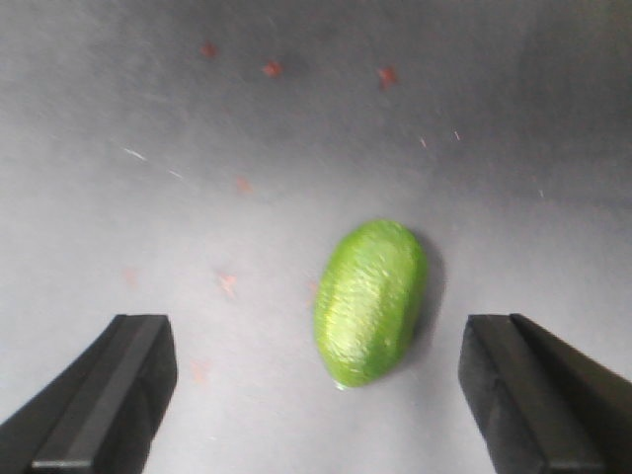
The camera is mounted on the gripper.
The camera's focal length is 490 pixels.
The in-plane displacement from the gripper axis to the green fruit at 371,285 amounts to 2.7 centimetres to the right and 3.7 centimetres down.
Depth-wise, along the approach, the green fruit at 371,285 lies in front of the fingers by 9.5 centimetres.
